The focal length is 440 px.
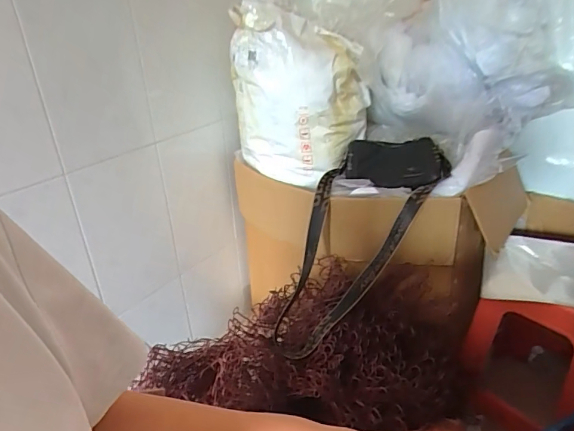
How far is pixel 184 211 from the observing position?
1.352 m

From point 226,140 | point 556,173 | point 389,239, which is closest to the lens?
point 389,239

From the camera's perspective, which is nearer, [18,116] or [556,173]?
[18,116]

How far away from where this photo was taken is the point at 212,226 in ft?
4.525

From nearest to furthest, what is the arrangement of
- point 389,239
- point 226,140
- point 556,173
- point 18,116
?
point 18,116 → point 389,239 → point 226,140 → point 556,173

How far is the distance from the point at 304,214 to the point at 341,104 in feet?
0.966

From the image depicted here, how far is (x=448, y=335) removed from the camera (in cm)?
109.8

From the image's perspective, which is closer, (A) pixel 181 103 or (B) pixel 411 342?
(B) pixel 411 342

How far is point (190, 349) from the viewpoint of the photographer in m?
1.172

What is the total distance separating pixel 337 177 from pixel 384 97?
0.258 metres

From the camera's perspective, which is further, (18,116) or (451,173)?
(451,173)

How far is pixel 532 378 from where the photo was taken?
1482 mm

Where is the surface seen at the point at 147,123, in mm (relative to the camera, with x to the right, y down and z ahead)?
(-371, -243, 1168)

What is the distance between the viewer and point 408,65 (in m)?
1.083

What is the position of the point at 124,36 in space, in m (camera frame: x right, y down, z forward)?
(-0.371, -0.406, 1.012)

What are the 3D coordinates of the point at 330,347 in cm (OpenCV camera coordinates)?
(10.1, 30.6, 100.9)

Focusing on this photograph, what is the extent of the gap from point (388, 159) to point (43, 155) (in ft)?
2.559

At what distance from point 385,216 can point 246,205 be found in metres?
0.502

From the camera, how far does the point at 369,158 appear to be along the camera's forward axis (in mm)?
1125

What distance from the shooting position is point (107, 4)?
0.939 meters

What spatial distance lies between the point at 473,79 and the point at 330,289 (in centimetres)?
63.7

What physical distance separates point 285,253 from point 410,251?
1.362 ft

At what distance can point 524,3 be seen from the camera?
101.3 centimetres
